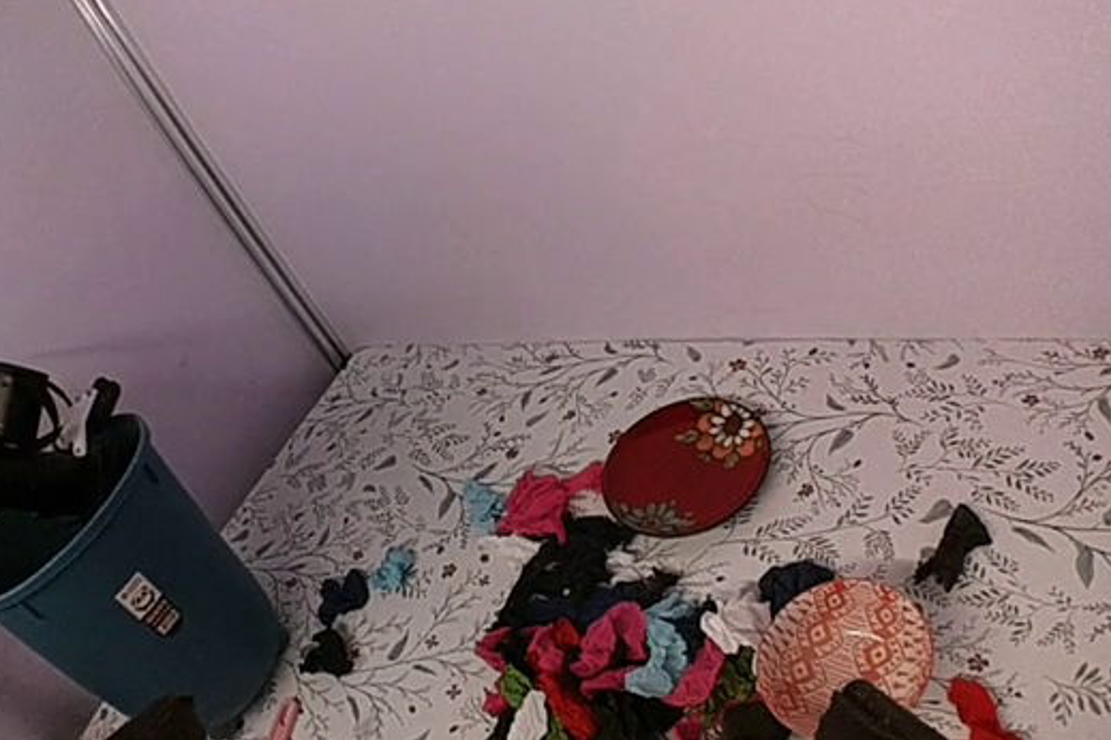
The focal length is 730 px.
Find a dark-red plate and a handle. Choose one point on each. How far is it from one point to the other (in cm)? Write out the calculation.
Dark-red plate: pixel (688, 465), depth: about 65.0 cm
Handle: pixel (290, 711), depth: about 63.8 cm
Difference in the image plane: about 45.0 cm
Depth difference = 65.0 - 63.8 = 1.2 cm
Distance = sqrt(difference in the image plane^2 + depth difference^2) = sqrt(45.0^2 + 1.2^2) = 45.0 cm
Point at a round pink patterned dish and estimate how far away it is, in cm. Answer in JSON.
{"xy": [850, 631], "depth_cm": 45.1}
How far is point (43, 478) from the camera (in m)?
0.546
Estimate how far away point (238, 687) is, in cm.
63.0
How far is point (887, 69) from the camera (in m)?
0.473
